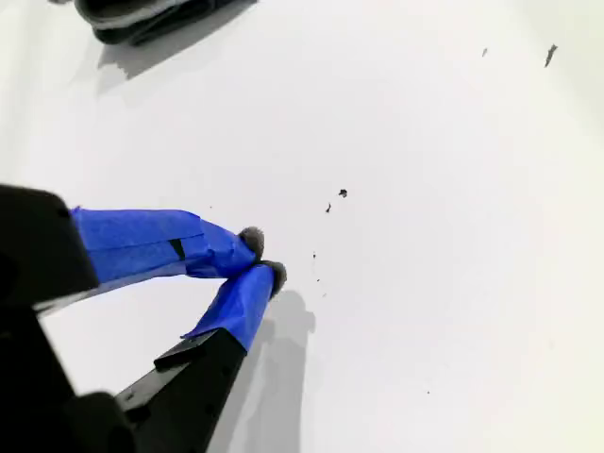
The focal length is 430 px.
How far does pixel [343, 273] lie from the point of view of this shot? 15.8 centimeters
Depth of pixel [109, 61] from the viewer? 28.7 centimeters
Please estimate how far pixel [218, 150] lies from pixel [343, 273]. 9.2 centimeters
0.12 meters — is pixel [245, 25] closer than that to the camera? no
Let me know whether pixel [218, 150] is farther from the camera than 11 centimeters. yes
